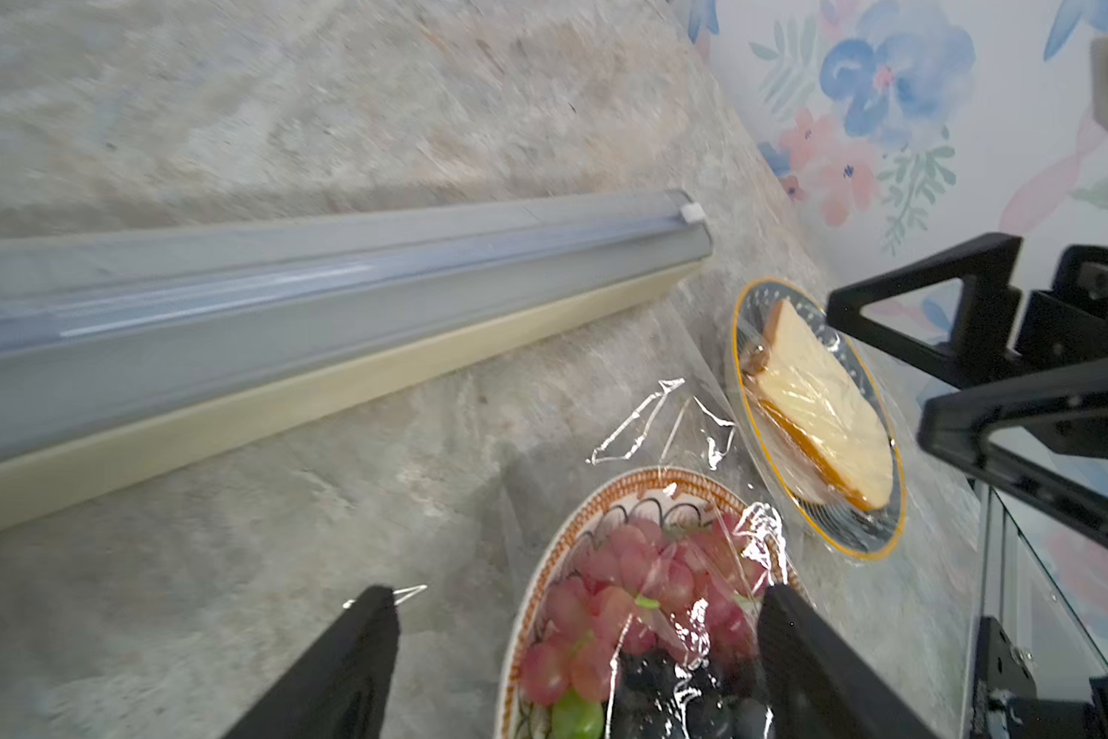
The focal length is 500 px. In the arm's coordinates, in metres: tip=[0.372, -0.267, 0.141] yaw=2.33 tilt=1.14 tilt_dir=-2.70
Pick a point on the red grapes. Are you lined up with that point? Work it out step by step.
Red grapes: at (620, 562)
Going straight down, the gripper lands at: (390, 632)
Gap right in the picture ≈ 0.080 m
Gap up in the picture ≈ 0.025 m
Picture right, in the arm's axes = (cos(yaw), sin(yaw)) = (cos(2.33), sin(2.33)) = (-0.688, 0.725)
Picture up, in the arm's axes = (-sin(yaw), cos(yaw)) = (-0.725, -0.688)
Move = gap right · picture right + gap up · picture up = 0.080 · (-0.688, 0.725) + 0.025 · (-0.725, -0.688) = (-0.073, 0.041) m
Target = tip + move = (0.372, -0.267) + (-0.073, 0.041) = (0.299, -0.226) m
Length of the move = √((-0.073)² + 0.041²) = 0.084 m
Lined up (within 0.02 m)? 0.084 ≥ 0.02, so no
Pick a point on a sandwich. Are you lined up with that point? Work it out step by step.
Sandwich: at (827, 408)
Going straight down, the gripper lands at: (390, 632)
Gap right in the picture ≈ 0.269 m
Gap up in the picture ≈ 0.134 m
Picture right, in the arm's axes = (cos(yaw), sin(yaw)) = (cos(2.33), sin(2.33)) = (-0.688, 0.725)
Picture up, in the arm's axes = (-sin(yaw), cos(yaw)) = (-0.725, -0.688)
Move = gap right · picture right + gap up · picture up = 0.269 · (-0.688, 0.725) + 0.134 · (-0.725, -0.688) = (-0.282, 0.103) m
Target = tip + move = (0.372, -0.267) + (-0.282, 0.103) = (0.090, -0.164) m
Length of the move = √((-0.282)² + 0.103²) = 0.300 m
Lined up (within 0.02 m)? 0.300 ≥ 0.02, so no
